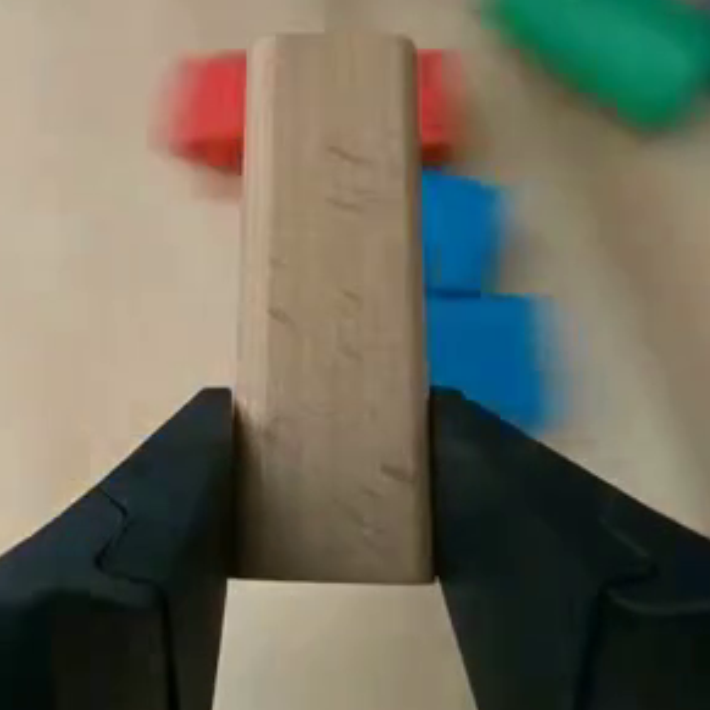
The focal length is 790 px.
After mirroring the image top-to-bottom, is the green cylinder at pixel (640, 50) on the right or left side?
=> right
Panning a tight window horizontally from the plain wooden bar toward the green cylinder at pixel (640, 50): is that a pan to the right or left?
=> right
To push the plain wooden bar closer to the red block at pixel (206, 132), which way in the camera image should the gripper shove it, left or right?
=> left
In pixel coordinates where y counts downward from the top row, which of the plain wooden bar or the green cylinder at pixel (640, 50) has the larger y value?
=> the plain wooden bar
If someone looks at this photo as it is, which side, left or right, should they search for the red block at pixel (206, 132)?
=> left
